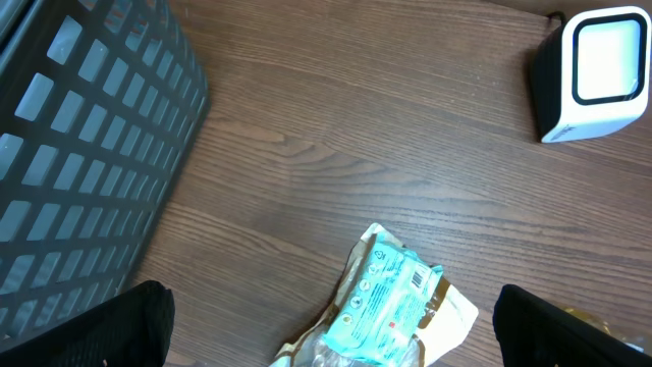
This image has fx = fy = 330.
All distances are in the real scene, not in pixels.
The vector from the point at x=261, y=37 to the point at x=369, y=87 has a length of 16 cm.
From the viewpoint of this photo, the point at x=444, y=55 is 42 cm away.
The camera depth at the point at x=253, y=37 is 44 cm.
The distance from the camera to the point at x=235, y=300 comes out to 39 cm.
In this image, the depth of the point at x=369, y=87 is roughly 42 cm.
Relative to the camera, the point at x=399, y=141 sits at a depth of 41 cm.
